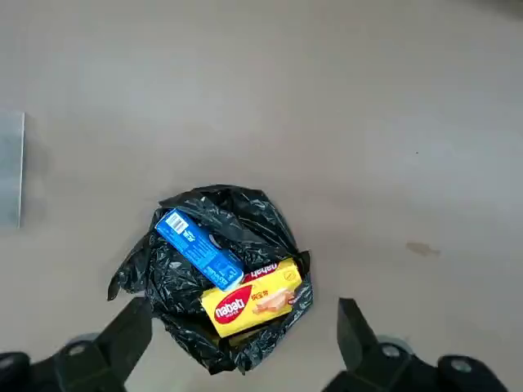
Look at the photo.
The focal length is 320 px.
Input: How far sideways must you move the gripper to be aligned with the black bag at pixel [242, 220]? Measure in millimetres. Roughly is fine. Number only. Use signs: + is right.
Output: -38
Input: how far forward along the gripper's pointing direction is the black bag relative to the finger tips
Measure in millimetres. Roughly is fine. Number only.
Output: 437
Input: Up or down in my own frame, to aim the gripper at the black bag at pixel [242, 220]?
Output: down
